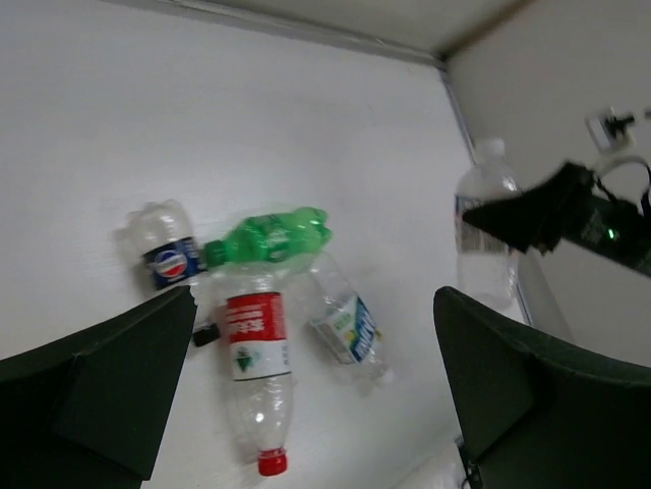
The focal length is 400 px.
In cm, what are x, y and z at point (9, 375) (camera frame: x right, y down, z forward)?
(-5.7, 2.2, 7.0)

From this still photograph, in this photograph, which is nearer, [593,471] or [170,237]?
[593,471]

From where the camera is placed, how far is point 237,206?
511 mm

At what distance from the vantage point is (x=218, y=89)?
0.54m

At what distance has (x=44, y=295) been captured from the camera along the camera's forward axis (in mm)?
370

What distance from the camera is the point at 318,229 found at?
50.9 cm

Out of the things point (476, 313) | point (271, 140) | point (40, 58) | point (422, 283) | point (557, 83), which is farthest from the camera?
point (557, 83)

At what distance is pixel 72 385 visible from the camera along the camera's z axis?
8.0cm

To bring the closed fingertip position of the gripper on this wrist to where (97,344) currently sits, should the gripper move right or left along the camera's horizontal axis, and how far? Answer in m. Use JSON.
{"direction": "left", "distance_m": 0.047}

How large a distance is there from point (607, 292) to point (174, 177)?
0.82 metres

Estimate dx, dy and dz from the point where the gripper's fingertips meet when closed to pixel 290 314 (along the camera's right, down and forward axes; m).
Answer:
(-0.043, 0.066, 0.366)

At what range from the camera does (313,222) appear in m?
0.50

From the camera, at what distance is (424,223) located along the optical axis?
0.72 m

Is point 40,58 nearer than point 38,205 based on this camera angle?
No

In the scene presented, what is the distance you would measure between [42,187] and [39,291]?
0.10 m

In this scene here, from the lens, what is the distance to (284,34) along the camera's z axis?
63.9 centimetres

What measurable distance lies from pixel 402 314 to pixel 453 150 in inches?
15.76

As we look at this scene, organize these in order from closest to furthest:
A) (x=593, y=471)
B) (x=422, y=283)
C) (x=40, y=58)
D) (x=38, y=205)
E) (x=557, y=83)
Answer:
(x=593, y=471)
(x=38, y=205)
(x=40, y=58)
(x=422, y=283)
(x=557, y=83)

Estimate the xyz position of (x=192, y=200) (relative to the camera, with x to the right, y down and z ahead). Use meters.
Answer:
(-0.163, -0.060, 0.478)

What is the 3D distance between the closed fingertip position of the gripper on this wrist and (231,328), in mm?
308

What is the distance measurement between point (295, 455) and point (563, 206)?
40.4 cm

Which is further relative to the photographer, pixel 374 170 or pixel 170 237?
pixel 374 170

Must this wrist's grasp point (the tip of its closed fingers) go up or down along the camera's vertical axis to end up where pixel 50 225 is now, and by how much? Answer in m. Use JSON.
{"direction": "up", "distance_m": 0.040}

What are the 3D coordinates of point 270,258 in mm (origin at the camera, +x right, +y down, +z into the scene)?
(-69, 9, 473)

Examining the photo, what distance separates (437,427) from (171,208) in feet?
1.65

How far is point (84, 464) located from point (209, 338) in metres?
0.34

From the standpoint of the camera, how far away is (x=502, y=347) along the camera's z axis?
91 mm
